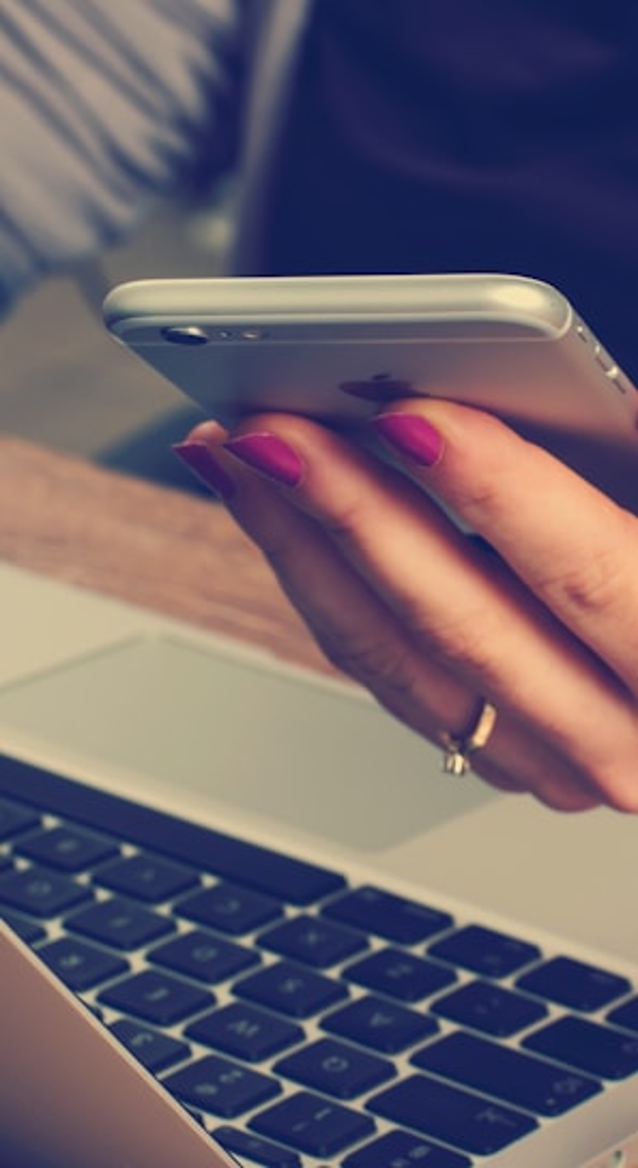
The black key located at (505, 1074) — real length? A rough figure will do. roughly 26 millimetres
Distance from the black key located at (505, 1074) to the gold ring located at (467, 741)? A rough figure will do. roughly 84 millimetres
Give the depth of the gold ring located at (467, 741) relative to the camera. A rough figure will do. roughly 559 millimetres
